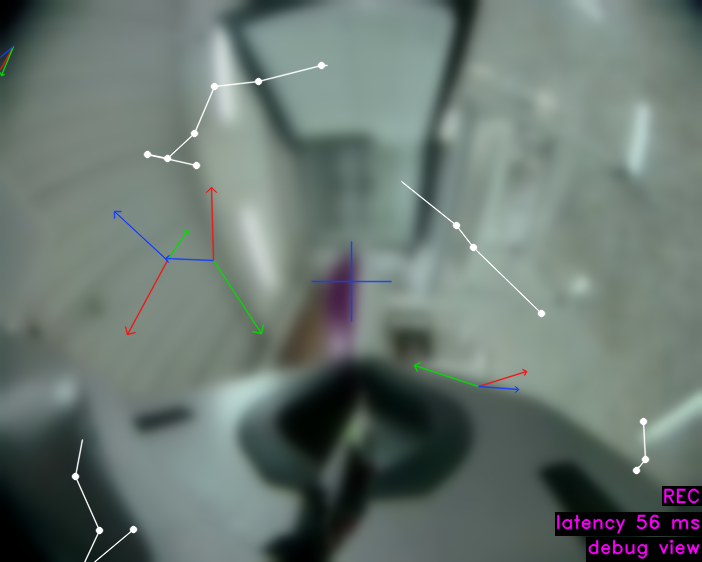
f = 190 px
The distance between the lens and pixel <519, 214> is 95.2 cm.
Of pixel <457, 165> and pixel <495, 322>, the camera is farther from pixel <495, 322>.
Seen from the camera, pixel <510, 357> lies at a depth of 100.0 cm.
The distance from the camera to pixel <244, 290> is 247.8 cm.
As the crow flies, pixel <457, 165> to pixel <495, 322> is 136.0 cm.
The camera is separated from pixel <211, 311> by 208.7 cm.
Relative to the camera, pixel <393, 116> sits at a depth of 37.5 cm.
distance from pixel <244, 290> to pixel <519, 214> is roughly 312.2 cm
